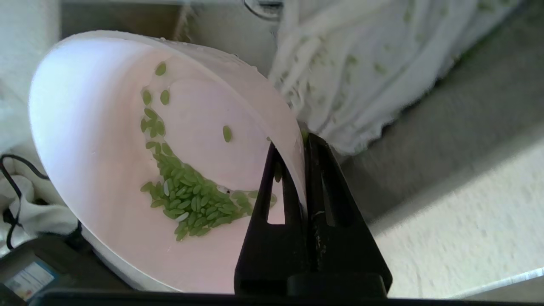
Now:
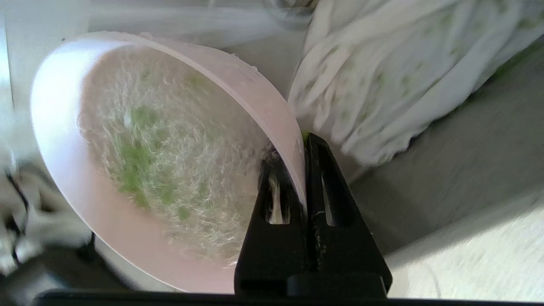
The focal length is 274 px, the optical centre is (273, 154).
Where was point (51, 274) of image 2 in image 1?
[40, 262]
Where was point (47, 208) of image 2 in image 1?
[40, 201]
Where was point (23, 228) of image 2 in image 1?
[17, 218]
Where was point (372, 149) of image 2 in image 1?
[348, 138]
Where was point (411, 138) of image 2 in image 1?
[385, 126]
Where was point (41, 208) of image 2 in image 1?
[35, 201]
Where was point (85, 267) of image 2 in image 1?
[73, 256]
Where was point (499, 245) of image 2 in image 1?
[445, 221]
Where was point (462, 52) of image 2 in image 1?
[426, 37]
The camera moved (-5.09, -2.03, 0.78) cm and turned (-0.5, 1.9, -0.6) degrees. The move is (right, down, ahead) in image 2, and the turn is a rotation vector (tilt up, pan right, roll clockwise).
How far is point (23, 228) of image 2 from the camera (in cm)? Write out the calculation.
Match in image 1: (17, 218)
Lens distortion: small
Corrected for the turn = (17, 218) rotated by (0.5, -1.9, 0.6) degrees = (-1, 215)
Disparity in x = -1 − 23 = -24 px
Pixels from centre = -1 − 273 = -274 px
Depth = (focal length × move right − pixels from centre × move ahead) / disparity = (274 × (-5.09) − (-274) × 0.78) / (-24) = (-1394.66 − (-213.72)) / (-24) = -1180.94 / (-24) = 49.2 cm
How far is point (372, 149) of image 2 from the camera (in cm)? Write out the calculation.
Match in image 1: (348, 138)
Lens distortion: small
Corrected for the turn = (348, 138) rotated by (0.5, -1.9, 0.6) degrees = (339, 136)
Disparity in x = 339 − 372 = -33 px
Pixels from centre = 339 − 273 = 66 px
Depth = (focal length × move right − pixels from centre × move ahead) / disparity = (274 × (-5.09) − 66 × 0.78) / (-33) = (-1394.66 − 51.48) / (-33) = -1446.14 / (-33) = 43.8 cm
